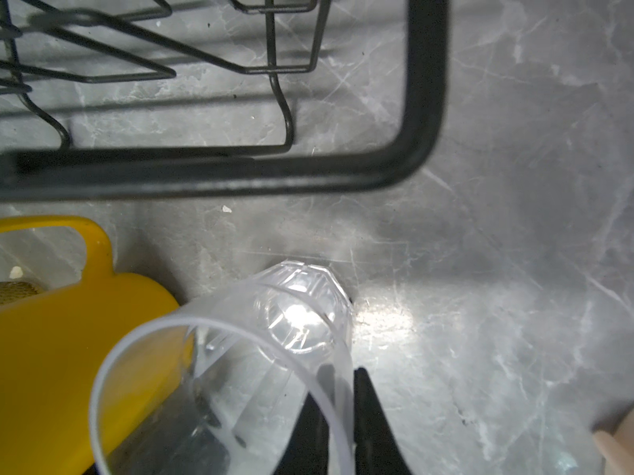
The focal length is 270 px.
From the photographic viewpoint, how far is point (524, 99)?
12.1 centimetres

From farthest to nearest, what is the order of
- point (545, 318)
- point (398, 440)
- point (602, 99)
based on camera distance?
1. point (398, 440)
2. point (545, 318)
3. point (602, 99)

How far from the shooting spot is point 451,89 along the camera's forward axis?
0.419 ft

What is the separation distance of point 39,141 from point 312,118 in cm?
18.5

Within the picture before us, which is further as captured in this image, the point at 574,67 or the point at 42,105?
the point at 42,105

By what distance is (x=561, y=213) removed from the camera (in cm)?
12.5

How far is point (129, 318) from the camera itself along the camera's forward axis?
0.490 feet

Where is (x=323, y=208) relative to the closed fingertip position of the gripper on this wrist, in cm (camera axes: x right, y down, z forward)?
(-0.2, -6.4, 5.8)

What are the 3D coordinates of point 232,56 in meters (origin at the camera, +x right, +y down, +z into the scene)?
(-0.046, -0.095, 0.150)

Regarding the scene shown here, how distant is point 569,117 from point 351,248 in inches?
4.86

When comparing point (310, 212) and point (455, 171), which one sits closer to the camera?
point (455, 171)

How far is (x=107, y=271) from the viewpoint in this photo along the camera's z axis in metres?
0.16

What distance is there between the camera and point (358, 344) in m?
0.16

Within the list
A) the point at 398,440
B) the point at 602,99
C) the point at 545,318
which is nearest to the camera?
the point at 602,99

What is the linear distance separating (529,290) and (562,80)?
9.9 centimetres

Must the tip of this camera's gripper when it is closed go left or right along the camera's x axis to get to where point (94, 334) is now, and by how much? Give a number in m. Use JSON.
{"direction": "left", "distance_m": 0.108}

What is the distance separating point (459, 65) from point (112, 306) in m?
0.21

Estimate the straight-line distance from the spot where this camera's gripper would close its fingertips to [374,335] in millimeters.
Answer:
70

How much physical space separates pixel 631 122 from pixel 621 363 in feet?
0.38

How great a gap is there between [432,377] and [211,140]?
0.610 feet

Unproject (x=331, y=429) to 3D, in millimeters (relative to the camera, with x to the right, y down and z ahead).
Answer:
(4, 47, 72)

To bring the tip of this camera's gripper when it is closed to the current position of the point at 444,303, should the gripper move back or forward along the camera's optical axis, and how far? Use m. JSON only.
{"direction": "forward", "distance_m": 0.051}

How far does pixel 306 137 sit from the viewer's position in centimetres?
14.9

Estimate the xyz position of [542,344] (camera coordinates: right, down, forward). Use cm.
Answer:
(12.4, 5.5, 13.8)

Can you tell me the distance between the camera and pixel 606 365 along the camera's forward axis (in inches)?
5.20

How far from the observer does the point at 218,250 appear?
0.571 ft
